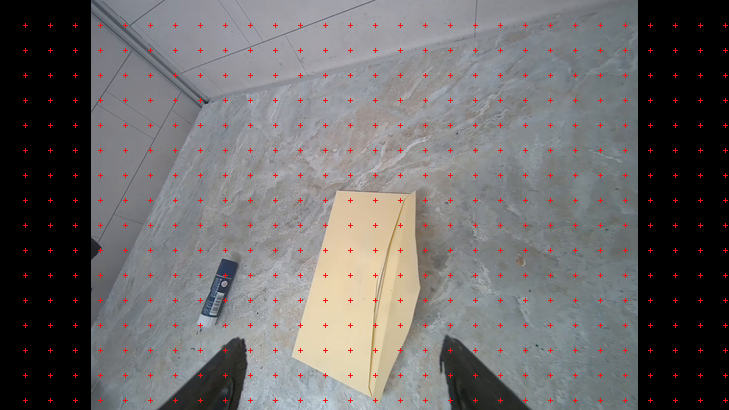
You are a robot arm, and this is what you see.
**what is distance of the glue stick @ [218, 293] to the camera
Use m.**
It's about 0.334 meters away.

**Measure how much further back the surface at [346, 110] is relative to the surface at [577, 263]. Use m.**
Around 0.193 meters, I think.

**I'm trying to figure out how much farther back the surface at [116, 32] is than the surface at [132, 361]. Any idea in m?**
0.149 meters farther.

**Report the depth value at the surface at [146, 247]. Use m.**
The depth is 0.489 meters.

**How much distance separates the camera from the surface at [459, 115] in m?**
Looks like 0.332 meters.

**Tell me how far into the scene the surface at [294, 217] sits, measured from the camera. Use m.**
About 0.365 meters from the camera.

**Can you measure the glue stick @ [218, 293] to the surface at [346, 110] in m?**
Just about 0.355 meters.

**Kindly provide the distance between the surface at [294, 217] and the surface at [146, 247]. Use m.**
Close to 0.423 meters.

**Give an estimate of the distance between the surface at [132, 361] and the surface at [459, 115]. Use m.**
It's about 0.675 meters.

